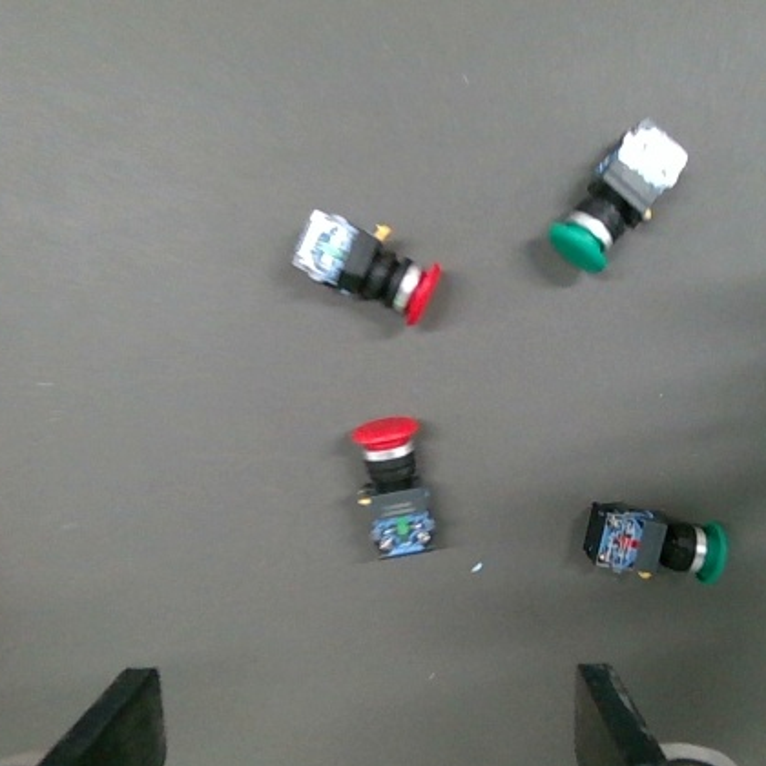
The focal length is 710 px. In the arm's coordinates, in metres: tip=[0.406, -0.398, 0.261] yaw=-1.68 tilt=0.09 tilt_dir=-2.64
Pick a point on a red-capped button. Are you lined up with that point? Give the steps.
Red-capped button: at (376, 436)
Spot straight below the gripper: (376, 485)
Gap right in the picture: about 0.001 m
Gap up in the picture: about 0.029 m
Picture right, in the arm's axes = (cos(yaw), sin(yaw)) = (cos(-1.68), sin(-1.68)) = (-0.109, -0.994)
Picture up, in the arm's axes = (-sin(yaw), cos(yaw)) = (0.994, -0.109)
Move = gap right * picture right + gap up * picture up = 0.001 * (-0.109, -0.994) + 0.029 * (0.994, -0.109) = (0.029, -0.004) m
Goal = tip + move = (0.406, -0.398) + (0.029, -0.004) = (0.435, -0.402) m
Length of the move = sqrt(0.029^2 + (-0.004)^2) = 0.029 m
Lined up (within 0.02 m)? 0.029 >= 0.02, so no
